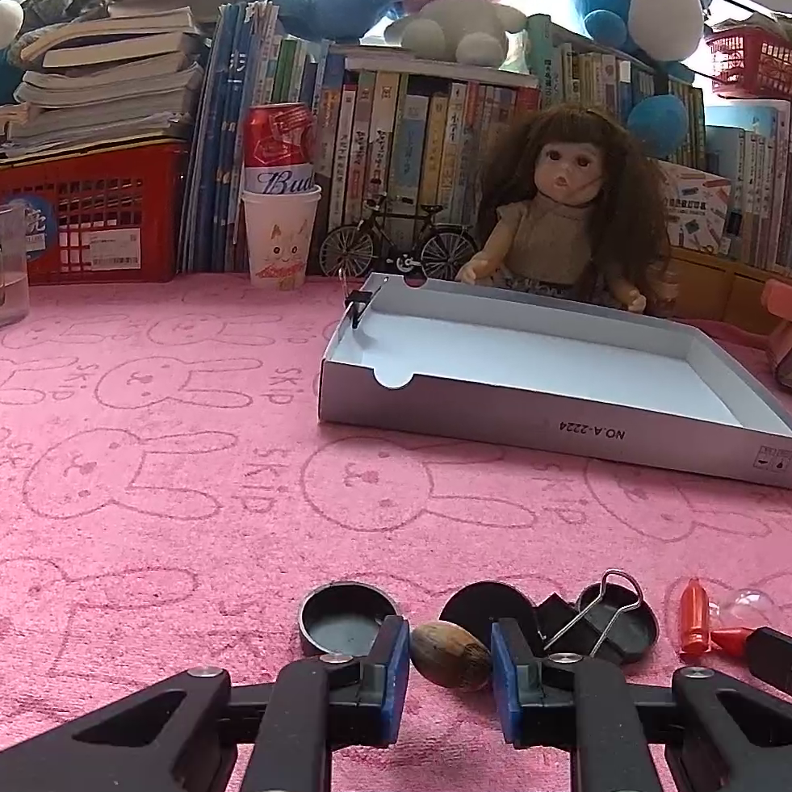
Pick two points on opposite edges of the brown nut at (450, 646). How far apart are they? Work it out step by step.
Actual span: about 1.8 cm
Endpoints: (450, 622), (450, 689)
Span in the image = 689 - 622 = 67 px
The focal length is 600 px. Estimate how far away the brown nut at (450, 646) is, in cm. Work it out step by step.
Distance = focal length * actual span / span in the image = 600 * 1.8 / 67 = 16.1 cm
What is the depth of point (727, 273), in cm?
64.4
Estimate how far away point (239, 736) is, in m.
0.091
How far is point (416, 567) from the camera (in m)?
0.237
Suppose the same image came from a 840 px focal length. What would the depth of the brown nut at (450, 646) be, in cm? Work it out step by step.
Distance = focal length * actual span / span in the image = 840 * 1.8 / 67 = 22.6 cm
